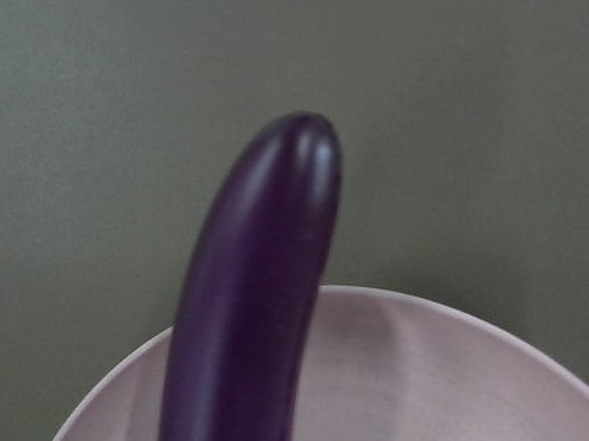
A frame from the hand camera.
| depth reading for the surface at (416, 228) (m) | 0.249 |
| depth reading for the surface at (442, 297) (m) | 0.241 |
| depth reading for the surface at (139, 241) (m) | 0.274 |
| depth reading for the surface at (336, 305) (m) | 0.219 |
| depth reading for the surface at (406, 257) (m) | 0.247 |
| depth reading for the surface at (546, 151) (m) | 0.246 |
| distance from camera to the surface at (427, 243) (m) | 0.247 |
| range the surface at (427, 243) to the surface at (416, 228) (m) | 0.007 |
